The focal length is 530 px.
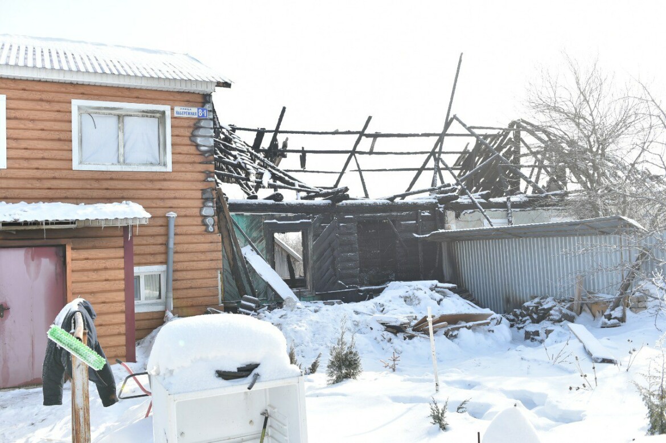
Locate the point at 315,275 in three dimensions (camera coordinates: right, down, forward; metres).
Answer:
(-0.51, 1.59, 15.39)

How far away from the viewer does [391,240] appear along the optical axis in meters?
17.0

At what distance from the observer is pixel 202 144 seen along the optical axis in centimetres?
1107

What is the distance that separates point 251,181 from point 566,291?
8.19 m

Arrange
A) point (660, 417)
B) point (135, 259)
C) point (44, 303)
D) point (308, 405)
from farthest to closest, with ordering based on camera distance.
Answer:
1. point (135, 259)
2. point (44, 303)
3. point (308, 405)
4. point (660, 417)

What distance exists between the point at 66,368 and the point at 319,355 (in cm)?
441

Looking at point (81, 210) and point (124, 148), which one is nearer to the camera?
point (81, 210)

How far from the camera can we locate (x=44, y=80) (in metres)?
9.88

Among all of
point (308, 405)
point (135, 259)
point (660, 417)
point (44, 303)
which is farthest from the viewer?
point (135, 259)

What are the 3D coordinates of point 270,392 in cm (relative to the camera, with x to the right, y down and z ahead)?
(-53, 144, 444)

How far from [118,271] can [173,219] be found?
1789mm

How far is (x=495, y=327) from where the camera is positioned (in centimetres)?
1141

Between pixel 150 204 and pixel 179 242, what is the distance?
947 millimetres

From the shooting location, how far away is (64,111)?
10.0 m

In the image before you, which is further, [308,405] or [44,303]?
[44,303]

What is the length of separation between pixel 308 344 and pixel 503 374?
357cm

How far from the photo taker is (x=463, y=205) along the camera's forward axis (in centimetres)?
1730

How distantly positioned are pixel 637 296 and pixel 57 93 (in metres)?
11.7

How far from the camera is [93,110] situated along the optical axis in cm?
1029

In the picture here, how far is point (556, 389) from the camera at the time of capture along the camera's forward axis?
22.6ft

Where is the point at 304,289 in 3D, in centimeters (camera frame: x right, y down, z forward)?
(-85, 200, 1550)

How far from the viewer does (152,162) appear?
10.7 meters

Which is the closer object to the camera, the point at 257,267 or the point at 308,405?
the point at 308,405
